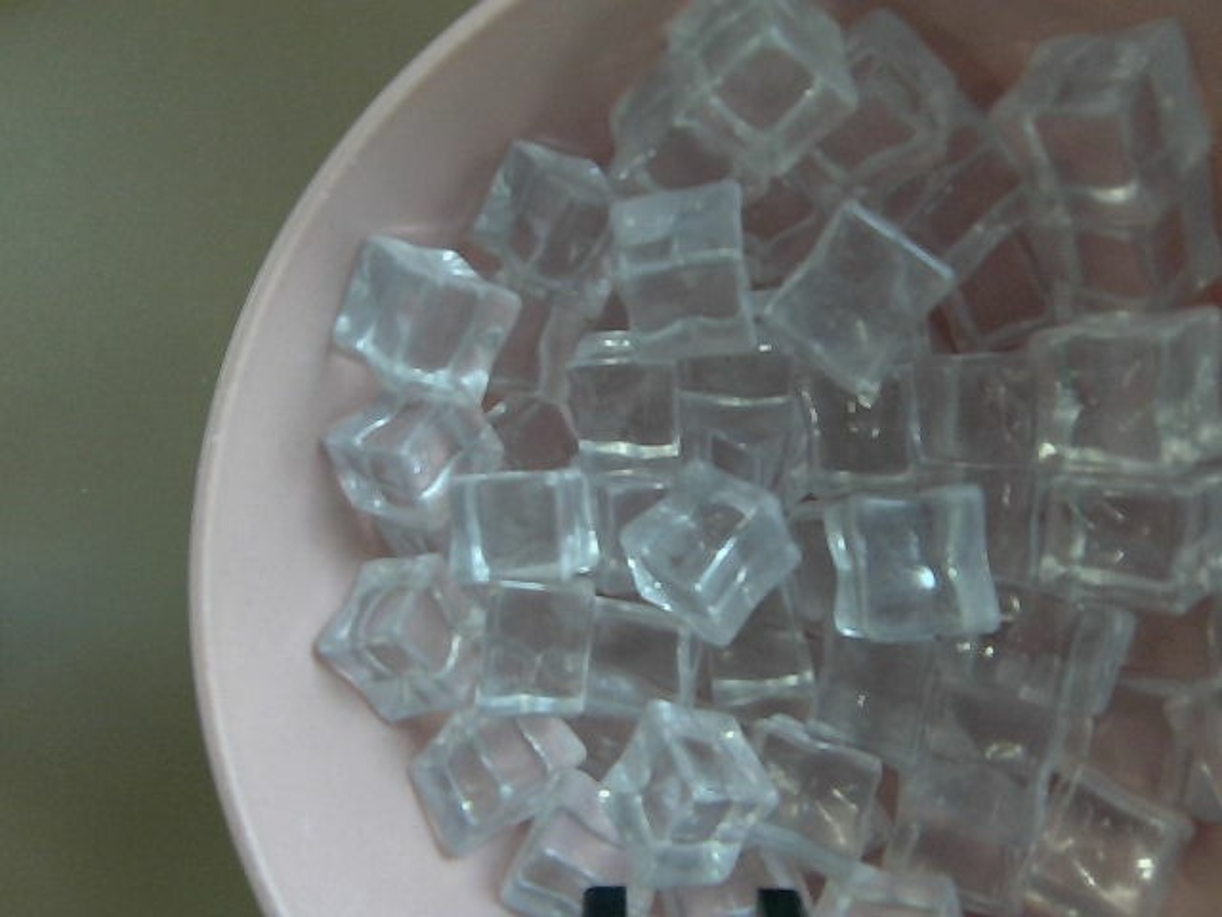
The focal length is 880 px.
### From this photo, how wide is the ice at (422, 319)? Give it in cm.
Something like 2.9 centimetres.

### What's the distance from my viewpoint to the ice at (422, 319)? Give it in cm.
Its depth is about 16.4 centimetres.

